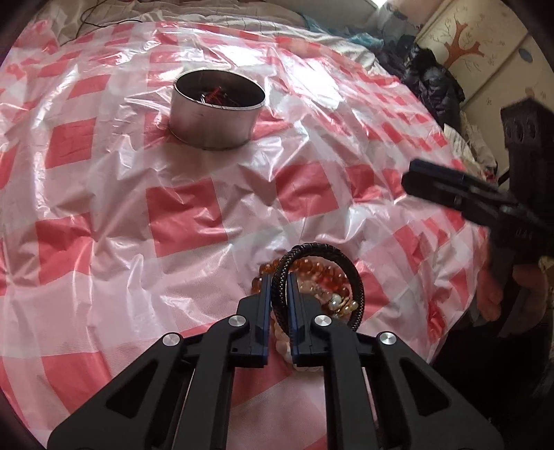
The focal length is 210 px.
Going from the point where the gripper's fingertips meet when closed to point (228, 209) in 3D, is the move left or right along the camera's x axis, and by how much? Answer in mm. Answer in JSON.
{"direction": "left", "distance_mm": 37}

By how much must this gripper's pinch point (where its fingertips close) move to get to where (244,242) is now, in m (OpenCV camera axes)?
(-0.023, -0.022, 0.031)

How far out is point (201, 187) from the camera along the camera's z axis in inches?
6.39

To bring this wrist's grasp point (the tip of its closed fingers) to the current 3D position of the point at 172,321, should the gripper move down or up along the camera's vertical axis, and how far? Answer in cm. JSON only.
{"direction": "down", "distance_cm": 2.3}

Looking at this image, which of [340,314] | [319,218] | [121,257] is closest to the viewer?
[121,257]

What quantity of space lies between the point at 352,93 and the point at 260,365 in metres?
0.547

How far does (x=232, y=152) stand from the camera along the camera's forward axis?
0.639 feet

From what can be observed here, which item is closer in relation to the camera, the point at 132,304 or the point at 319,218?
the point at 132,304

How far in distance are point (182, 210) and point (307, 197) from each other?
11.3cm

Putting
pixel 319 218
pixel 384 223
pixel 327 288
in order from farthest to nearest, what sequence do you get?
pixel 384 223
pixel 319 218
pixel 327 288

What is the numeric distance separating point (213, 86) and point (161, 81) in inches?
3.05

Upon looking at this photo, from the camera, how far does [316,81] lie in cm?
36.5

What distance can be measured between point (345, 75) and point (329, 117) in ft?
1.310

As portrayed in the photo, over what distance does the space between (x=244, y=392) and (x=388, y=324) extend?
0.139m

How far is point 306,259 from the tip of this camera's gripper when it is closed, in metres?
0.048

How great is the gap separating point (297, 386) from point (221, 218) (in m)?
0.135

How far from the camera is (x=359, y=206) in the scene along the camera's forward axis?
0.239 metres

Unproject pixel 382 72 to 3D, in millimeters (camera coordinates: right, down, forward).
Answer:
(479, -688, 683)

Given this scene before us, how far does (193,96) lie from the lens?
20.3 centimetres

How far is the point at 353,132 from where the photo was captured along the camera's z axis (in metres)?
0.298

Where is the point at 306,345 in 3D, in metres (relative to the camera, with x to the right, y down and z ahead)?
(0.012, 0.044, 0.069)

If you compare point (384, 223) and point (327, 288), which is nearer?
point (327, 288)

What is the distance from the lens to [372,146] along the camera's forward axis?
31.6cm

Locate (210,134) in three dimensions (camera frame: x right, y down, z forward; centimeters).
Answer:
(-5.9, -8.4, 17.7)

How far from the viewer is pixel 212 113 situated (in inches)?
6.21

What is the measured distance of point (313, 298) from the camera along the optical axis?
98mm

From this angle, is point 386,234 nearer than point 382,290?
No
